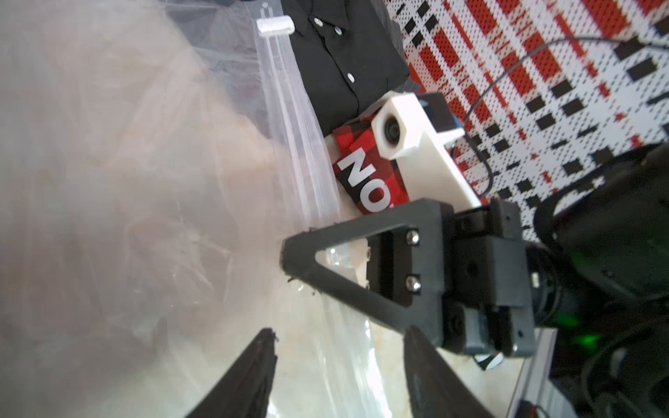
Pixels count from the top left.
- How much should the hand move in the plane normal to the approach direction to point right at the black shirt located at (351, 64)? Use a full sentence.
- To line the gripper up with the black shirt located at (351, 64) in its own frame, it should move 0.8 in to the right and 4.1 in up.
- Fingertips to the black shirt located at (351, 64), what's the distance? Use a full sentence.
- Distance from the claw tips to the black shirt is estimated at 12.3 in.
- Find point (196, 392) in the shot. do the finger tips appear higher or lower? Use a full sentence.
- The finger tips are higher in the shot.
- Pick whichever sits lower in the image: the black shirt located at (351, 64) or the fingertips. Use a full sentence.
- In the image, the fingertips appear lower than the black shirt located at (351, 64).
